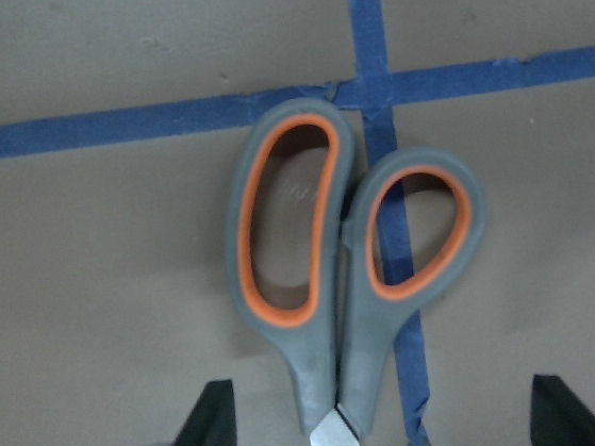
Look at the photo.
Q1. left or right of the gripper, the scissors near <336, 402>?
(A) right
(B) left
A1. B

